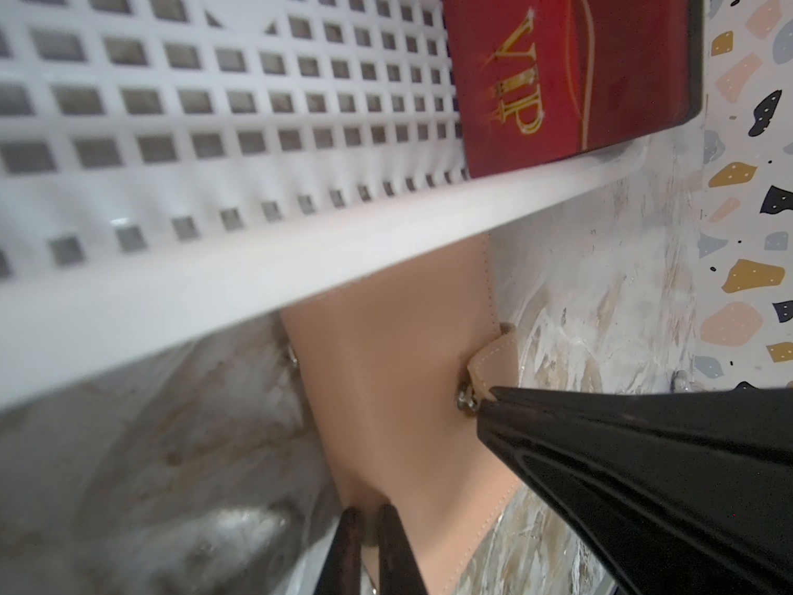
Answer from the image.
Question: The white slotted plastic basket at pixel [143, 168]: left or right of the hand?
Answer: Pretty sure it's left.

Question: Depth of the white slotted plastic basket at pixel [143, 168] from the viewer? A rough figure will do.
Answer: About 0.07 metres.

Question: up or down in the picture so the gripper points at the white slotted plastic basket at pixel [143, 168]
Answer: Up, in the camera frame.

